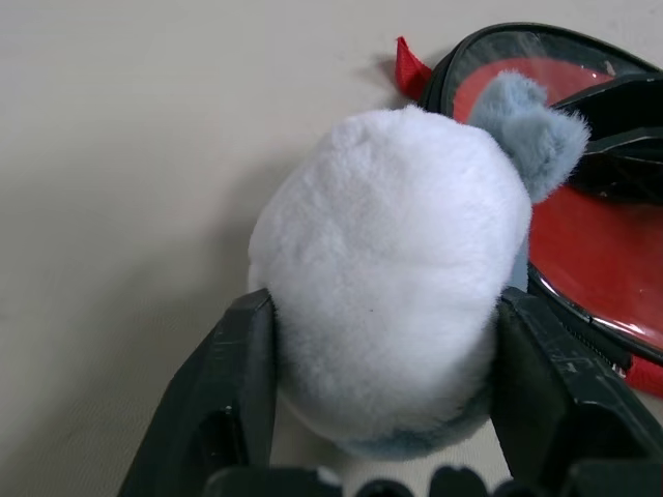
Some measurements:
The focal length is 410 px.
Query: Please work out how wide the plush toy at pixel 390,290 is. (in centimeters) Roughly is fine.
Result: roughly 6 centimeters
